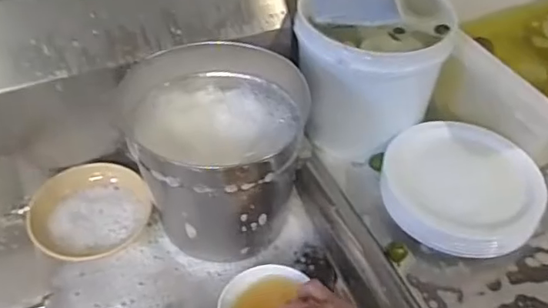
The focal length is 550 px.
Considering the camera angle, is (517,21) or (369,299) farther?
(517,21)

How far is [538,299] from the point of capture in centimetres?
59.6

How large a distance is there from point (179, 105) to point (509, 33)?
481mm

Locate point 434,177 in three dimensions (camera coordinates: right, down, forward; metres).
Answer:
(0.194, 0.028, 0.662)

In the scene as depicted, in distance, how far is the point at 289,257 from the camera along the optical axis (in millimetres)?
679

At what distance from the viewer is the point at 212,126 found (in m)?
0.625

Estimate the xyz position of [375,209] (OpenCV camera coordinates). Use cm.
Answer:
(12.7, 7.0, 68.5)

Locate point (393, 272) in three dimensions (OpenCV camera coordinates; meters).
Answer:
(0.134, 0.132, 0.612)

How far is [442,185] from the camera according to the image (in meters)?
0.654

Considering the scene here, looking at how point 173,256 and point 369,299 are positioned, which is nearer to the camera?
point 369,299

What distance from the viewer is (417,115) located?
708 mm

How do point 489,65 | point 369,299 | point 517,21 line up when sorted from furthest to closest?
1. point 517,21
2. point 489,65
3. point 369,299

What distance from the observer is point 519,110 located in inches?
25.83

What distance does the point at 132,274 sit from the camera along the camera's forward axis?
0.656 metres

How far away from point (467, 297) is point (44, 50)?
1.781ft

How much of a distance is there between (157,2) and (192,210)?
0.248 metres

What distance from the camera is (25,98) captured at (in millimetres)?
652

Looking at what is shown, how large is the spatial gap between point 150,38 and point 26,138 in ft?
0.657

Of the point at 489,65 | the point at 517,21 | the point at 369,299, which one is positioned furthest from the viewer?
the point at 517,21

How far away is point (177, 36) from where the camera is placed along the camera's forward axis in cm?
65.7

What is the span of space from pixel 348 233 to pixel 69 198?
353 millimetres

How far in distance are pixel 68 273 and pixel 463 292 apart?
456mm
